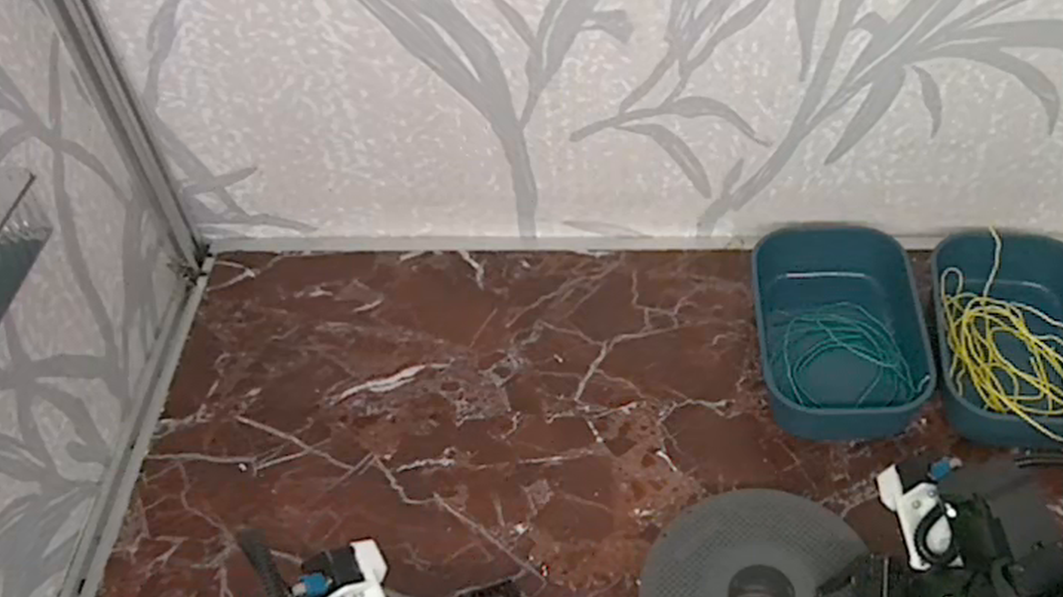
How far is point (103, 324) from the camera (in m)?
1.115
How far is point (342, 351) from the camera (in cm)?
114.3
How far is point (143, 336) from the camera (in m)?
1.201
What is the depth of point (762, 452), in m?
1.067
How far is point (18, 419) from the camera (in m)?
0.971
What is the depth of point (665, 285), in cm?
120.9
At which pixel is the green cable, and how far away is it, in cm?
(830, 369), 113.9 cm
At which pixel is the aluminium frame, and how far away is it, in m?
(155, 162), 1.157 m
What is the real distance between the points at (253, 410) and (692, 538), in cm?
47.9
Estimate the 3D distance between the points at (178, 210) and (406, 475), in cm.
43.1
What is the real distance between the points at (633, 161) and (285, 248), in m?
0.412
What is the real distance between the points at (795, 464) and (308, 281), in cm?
57.1
